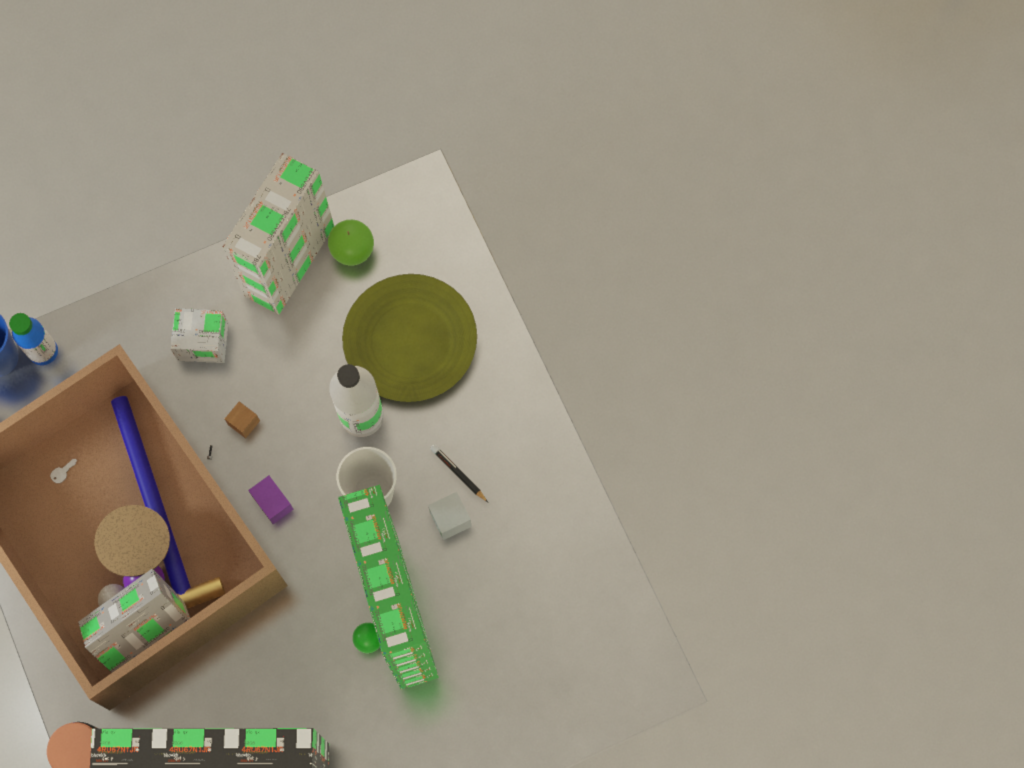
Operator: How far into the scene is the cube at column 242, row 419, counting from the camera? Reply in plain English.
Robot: It's roughly 8.6 feet from the lens.
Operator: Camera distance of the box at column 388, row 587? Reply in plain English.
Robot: Estimated at 7.5 feet.
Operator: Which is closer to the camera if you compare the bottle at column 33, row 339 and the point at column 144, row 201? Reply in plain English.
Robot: The bottle at column 33, row 339, it seems.
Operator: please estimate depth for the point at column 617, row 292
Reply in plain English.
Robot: Its depth is about 11.5 feet.
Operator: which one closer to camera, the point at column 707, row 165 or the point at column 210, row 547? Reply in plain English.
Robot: The point at column 210, row 547 is nearer.
